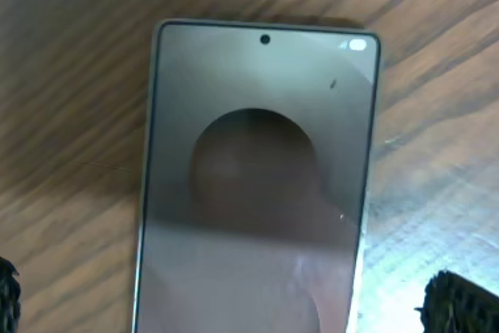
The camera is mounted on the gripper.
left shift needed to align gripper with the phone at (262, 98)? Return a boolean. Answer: false
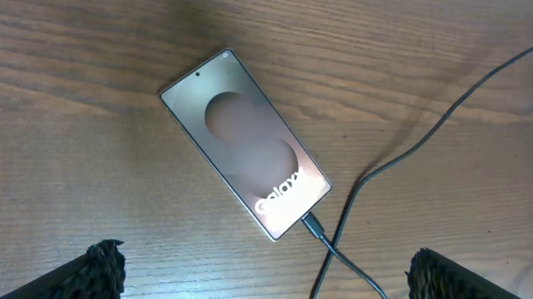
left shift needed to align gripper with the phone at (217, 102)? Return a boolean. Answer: true
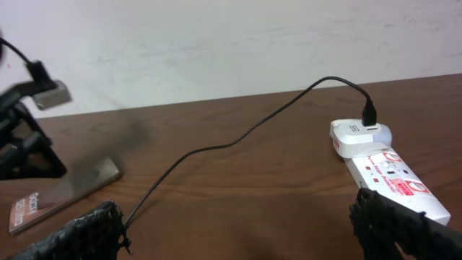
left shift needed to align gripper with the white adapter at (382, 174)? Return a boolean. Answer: false
